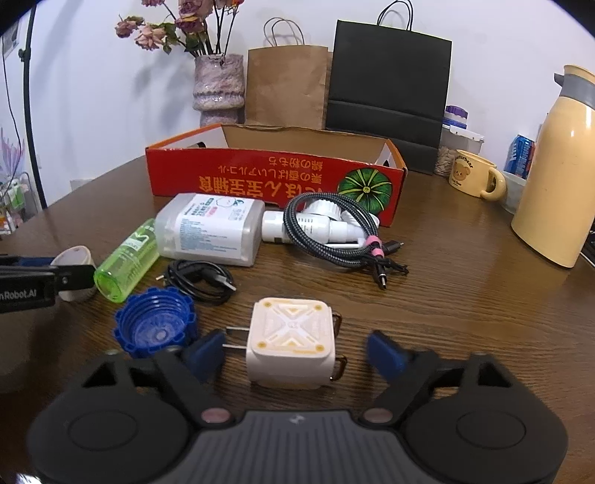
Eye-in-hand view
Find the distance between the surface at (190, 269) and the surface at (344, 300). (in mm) Estimated: 115 mm.
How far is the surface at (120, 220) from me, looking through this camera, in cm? Looks like 28.6 cm.
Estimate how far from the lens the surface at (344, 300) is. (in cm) Estimated at 20.1 cm.
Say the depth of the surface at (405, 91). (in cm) The surface at (405, 91) sits about 45.5 cm away.
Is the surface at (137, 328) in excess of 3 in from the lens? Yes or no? Yes.
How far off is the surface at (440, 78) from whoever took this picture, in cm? Its depth is about 41.4 cm.
